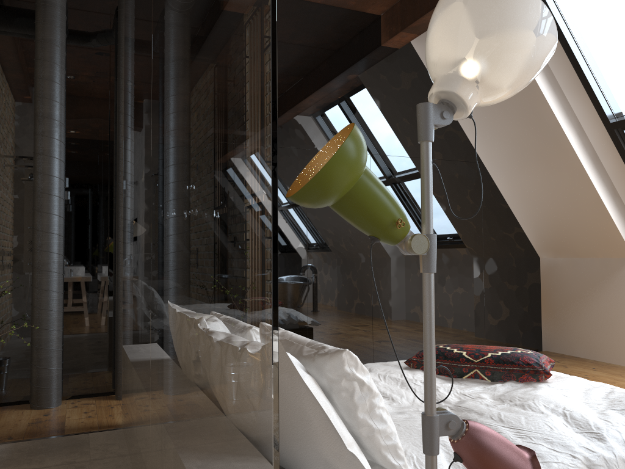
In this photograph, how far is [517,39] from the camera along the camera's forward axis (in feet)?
3.31

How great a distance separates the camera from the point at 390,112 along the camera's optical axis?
5242 millimetres

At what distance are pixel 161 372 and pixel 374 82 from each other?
4044 millimetres

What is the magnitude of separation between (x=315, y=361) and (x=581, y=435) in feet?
3.60

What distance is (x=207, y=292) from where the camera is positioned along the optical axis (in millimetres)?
1169

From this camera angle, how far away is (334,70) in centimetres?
502

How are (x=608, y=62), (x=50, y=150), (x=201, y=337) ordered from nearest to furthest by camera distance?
1. (x=201, y=337)
2. (x=50, y=150)
3. (x=608, y=62)

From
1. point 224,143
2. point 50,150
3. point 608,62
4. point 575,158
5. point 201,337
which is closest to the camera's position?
point 224,143

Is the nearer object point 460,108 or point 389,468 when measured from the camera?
point 460,108

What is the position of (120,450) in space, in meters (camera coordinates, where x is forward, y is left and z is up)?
(2.91, 1.03, -1.17)

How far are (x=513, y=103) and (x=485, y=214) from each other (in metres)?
1.24

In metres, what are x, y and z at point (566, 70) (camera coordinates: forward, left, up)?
(4.51, -2.11, 1.37)

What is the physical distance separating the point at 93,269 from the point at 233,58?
11.6 ft

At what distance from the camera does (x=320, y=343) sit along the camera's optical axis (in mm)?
1772

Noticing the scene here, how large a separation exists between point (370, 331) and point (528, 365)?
241 centimetres

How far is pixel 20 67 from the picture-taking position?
3982 mm

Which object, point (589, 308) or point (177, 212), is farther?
point (589, 308)

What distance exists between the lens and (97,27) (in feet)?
13.8

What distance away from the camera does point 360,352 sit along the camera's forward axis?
5.01 meters

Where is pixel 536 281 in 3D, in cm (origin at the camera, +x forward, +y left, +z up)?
(590, -244, -51)

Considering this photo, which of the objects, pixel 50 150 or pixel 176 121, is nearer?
pixel 176 121

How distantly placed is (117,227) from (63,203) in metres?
0.40

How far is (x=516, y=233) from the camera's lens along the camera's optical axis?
19.0 feet
